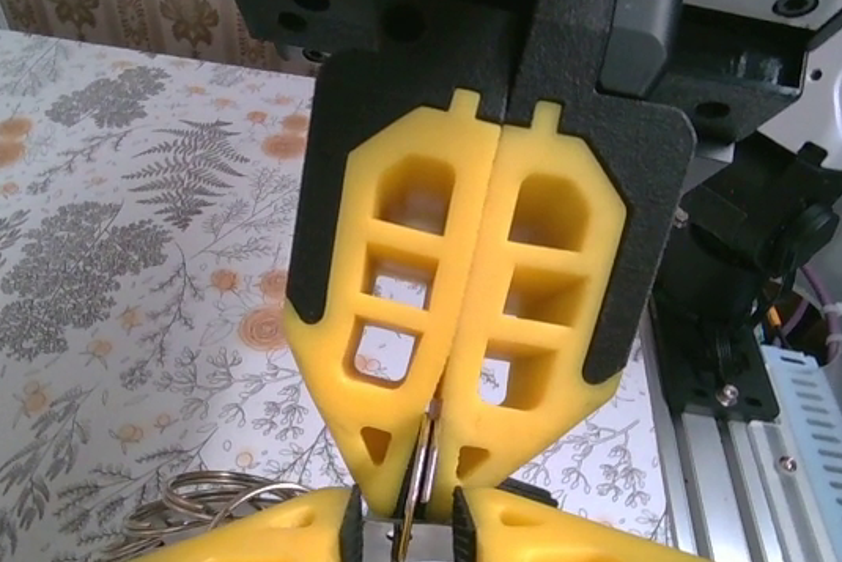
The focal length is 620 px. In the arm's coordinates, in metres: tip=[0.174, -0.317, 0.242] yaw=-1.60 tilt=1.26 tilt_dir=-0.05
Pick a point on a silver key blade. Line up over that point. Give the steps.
Silver key blade: at (405, 537)
Spot straight below the gripper: (410, 513)
Gap right in the image ≈ -0.001 m
Gap up in the image ≈ -0.002 m
Image right, in the arm's axes = (cos(yaw), sin(yaw)) = (cos(-1.60), sin(-1.60)) = (-0.029, -1.000)
Image up, in the arm's axes = (-sin(yaw), cos(yaw)) = (1.000, -0.029)
Move = gap right × image right + gap up × image up = -0.001 × (-0.029, -1.000) + (-0.002) × (1.000, -0.029) = (-0.002, 0.001) m
New position = tip + move = (0.174, -0.317) + (-0.002, 0.001) = (0.172, -0.316) m
Length of the move = √((-0.002)² + 0.001²) = 0.002 m
Lined up to begin with (within 0.02 m)? 0.002 < 0.02, so yes
